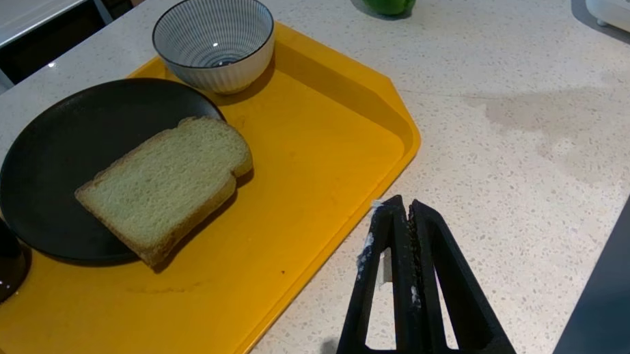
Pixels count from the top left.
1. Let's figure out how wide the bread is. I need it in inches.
About 5.2 inches, judging by the image.
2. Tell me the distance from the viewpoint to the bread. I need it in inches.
Maybe 14.4 inches.
